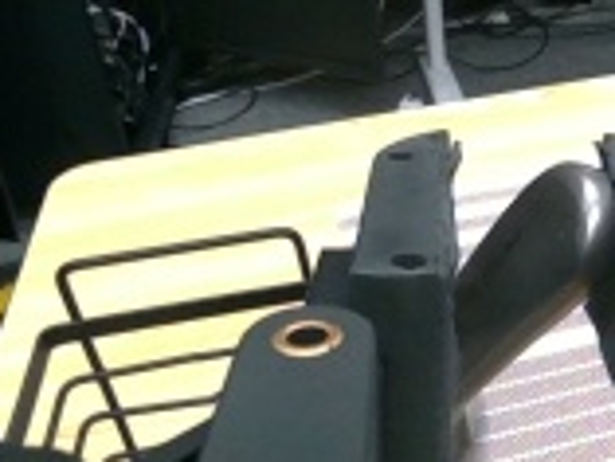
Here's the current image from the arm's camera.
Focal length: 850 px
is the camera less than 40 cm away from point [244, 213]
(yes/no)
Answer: No.
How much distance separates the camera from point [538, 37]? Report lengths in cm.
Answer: About 206.4 cm.
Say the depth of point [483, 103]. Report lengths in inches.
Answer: About 22.4 in.
